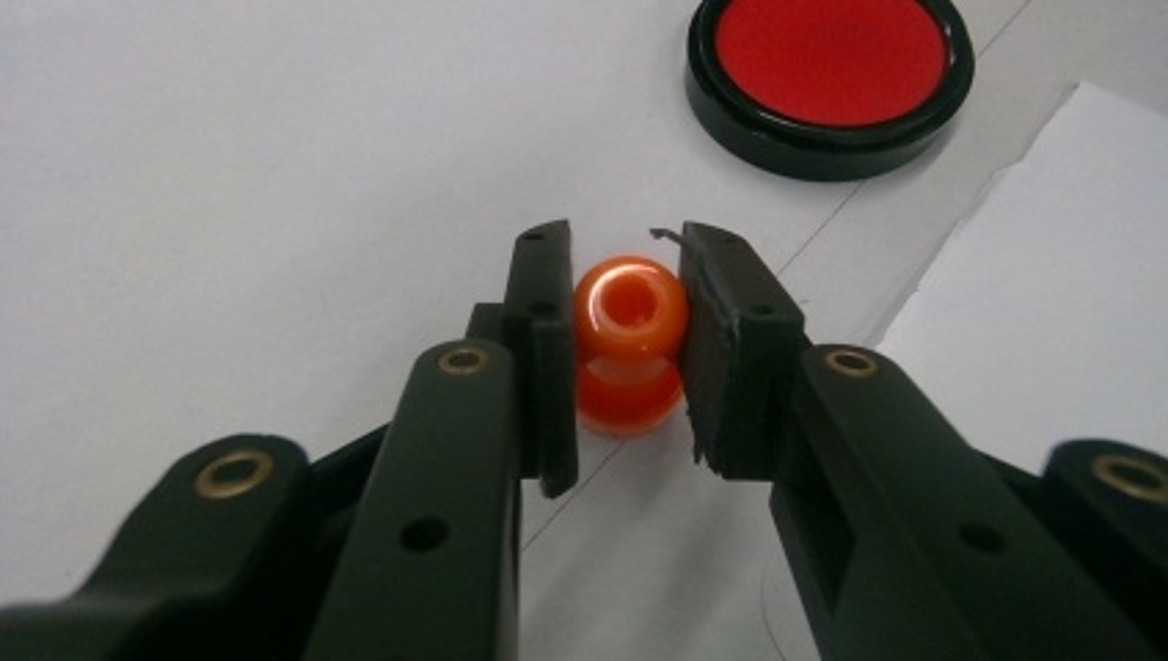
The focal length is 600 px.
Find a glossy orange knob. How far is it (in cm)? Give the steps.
Pixel: (629, 304)
Endpoints: (630, 257), (630, 436)
Apparent span = 436 - 257 = 179 px
Actual span ≈ 3.3 cm
Depth = focal length * actual span / apparent span = 600 * 3.3 / 179 = 11.1 cm
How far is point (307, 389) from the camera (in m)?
0.129
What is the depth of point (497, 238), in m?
0.142
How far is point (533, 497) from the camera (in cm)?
11.7
